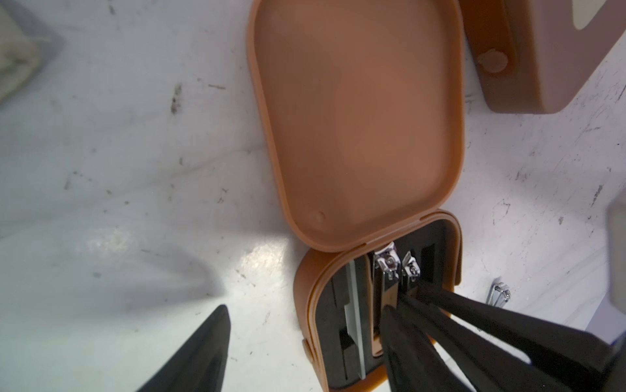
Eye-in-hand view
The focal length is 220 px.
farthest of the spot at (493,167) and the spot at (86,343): The spot at (493,167)
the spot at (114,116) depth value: 2.9 inches
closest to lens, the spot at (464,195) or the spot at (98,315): The spot at (98,315)
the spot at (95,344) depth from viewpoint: 3.5 inches
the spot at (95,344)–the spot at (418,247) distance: 6.4 inches
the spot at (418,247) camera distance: 5.4 inches
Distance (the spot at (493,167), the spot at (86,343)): 10.0 inches
